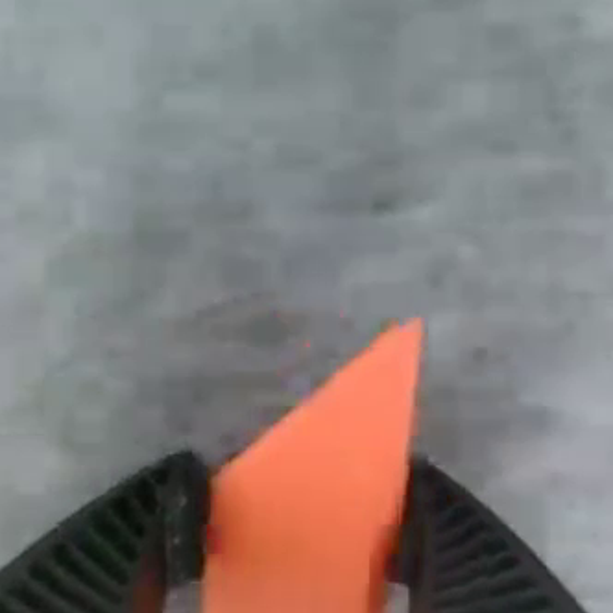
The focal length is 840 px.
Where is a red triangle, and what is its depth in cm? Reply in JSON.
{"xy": [307, 508], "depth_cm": 11.9}
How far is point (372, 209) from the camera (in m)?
0.117
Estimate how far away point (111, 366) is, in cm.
11.9
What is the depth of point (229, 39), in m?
0.110
